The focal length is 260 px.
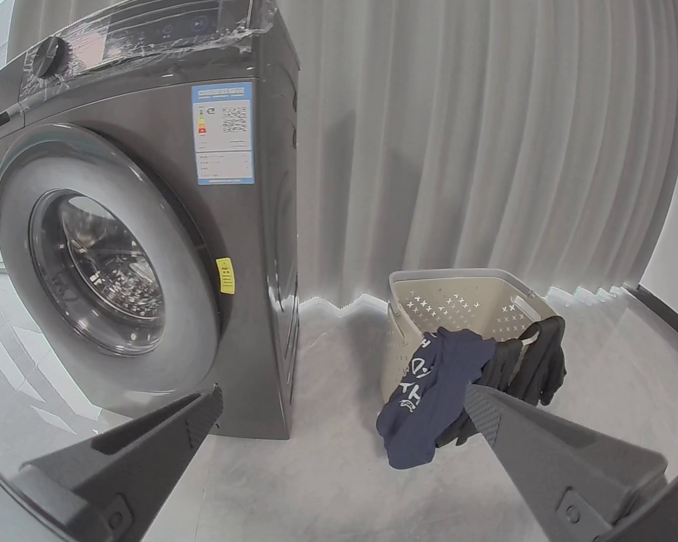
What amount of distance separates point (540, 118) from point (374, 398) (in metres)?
1.120

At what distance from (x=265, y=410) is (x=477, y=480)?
1.724 feet

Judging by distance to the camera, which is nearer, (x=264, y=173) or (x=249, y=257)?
(x=264, y=173)

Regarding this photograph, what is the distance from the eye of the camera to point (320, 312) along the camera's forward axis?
1039mm

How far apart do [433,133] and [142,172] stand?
78.0 centimetres

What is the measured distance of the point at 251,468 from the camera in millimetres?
509

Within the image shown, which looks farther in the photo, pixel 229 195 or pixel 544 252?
pixel 544 252

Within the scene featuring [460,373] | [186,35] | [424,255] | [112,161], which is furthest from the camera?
[424,255]

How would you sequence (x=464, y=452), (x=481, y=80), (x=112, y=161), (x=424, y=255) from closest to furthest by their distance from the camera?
(x=112, y=161)
(x=464, y=452)
(x=481, y=80)
(x=424, y=255)

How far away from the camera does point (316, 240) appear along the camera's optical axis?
3.172 feet

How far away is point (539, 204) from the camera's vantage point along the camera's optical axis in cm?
89.0

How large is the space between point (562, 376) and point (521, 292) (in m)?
0.241

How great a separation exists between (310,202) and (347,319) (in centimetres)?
46.5

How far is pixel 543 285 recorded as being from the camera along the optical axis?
1.122 metres

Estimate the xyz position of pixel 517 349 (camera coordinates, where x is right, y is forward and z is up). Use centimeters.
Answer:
(35.9, 46.0, -16.1)

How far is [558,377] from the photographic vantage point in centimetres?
45.2

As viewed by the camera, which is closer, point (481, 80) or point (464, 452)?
point (464, 452)

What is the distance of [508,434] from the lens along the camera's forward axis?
0.069 meters

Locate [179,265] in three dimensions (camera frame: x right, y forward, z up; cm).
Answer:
(-19.5, 29.0, 0.5)

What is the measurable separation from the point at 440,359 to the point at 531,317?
35.8cm

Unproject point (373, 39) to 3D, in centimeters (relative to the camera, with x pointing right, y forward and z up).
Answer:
(10.0, 59.5, 67.1)

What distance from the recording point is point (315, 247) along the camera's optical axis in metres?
0.980

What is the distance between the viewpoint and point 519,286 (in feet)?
2.037
